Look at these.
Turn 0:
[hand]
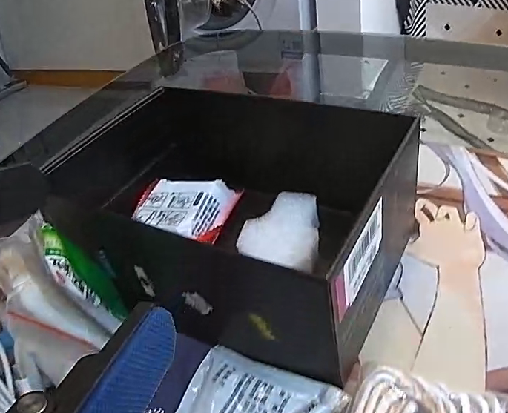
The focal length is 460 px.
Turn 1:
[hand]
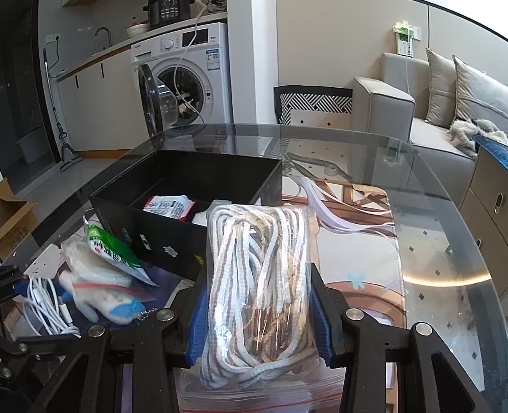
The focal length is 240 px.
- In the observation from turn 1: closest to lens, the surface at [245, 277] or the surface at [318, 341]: The surface at [318, 341].
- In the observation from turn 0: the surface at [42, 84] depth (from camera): 2080 millimetres.
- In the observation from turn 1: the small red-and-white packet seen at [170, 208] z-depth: 263 millimetres.
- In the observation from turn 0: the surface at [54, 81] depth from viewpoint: 2011 millimetres.
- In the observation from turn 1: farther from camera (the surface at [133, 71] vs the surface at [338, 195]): The surface at [133, 71].
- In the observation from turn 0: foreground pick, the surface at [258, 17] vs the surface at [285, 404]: The surface at [285, 404].
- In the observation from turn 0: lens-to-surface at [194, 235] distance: 255 millimetres.
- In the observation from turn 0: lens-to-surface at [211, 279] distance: 175 millimetres.
